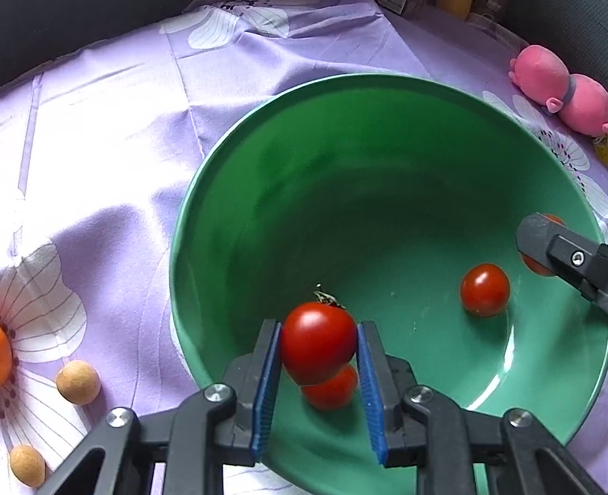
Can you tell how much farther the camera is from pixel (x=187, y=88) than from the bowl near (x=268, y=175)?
9.8cm
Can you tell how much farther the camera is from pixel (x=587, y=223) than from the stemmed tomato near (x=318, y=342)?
2.0cm
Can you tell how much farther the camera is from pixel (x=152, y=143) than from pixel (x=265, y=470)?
11.2cm
